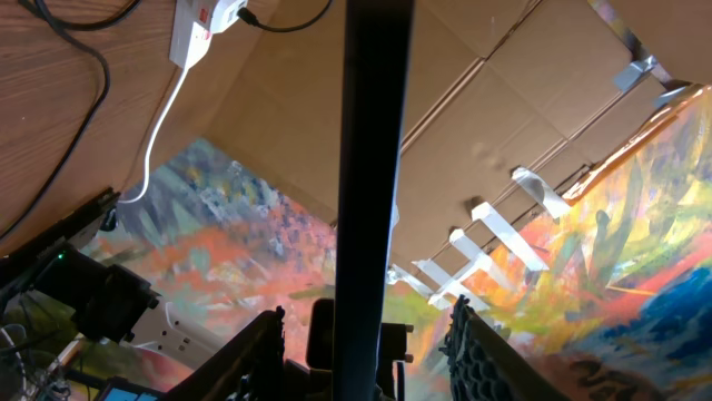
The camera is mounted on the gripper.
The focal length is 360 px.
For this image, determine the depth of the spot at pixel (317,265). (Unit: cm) 120.5 centimetres.
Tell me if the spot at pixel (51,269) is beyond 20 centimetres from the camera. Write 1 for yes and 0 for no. 1
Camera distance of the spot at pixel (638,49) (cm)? 78.6 centimetres.
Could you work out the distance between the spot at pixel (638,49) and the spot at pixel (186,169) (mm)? 1164 millimetres.
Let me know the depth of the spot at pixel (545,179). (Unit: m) 0.968 metres.
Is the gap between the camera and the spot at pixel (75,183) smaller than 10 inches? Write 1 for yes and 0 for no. 0
